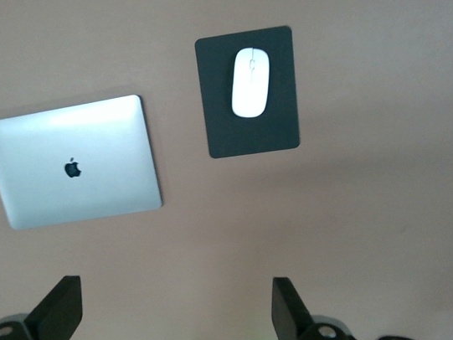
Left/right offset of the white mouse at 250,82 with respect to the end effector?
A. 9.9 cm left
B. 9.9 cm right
B
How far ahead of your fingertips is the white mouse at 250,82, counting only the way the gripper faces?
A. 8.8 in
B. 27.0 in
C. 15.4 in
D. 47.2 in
C
